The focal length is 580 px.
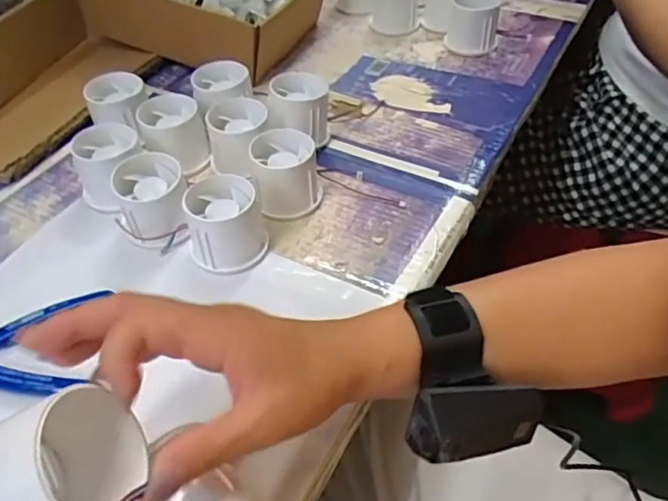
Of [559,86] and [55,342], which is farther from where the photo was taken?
[559,86]

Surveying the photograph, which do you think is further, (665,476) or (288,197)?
(665,476)

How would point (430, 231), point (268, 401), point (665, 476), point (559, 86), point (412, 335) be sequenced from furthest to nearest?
point (559, 86), point (665, 476), point (430, 231), point (412, 335), point (268, 401)

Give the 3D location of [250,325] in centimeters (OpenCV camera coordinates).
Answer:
(-3.8, 3.4, 26.2)

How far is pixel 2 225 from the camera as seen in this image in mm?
468

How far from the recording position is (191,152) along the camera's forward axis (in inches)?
19.47

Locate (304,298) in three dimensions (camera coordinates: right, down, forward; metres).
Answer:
(-0.021, 0.034, 0.409)

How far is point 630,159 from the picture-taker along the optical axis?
71.9 centimetres

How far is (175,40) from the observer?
594mm

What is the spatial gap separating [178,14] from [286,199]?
9.85 inches

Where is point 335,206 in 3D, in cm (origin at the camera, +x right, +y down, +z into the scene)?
(0.2, -3.6, 47.1)

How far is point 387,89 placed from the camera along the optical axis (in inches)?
23.16

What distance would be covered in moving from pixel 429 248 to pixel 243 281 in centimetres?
14.0

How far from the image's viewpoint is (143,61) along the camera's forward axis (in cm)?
60.7

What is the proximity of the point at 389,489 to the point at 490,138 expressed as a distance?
0.32 m

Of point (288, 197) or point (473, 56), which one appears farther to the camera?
point (473, 56)

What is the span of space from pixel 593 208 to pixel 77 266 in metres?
0.63

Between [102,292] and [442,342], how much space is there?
0.796ft

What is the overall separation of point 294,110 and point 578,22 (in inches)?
15.55

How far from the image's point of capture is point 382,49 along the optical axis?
653 millimetres

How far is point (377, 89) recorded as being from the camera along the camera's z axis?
592 millimetres

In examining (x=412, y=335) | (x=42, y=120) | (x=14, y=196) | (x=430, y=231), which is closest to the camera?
(x=412, y=335)

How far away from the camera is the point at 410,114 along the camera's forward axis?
1.810ft
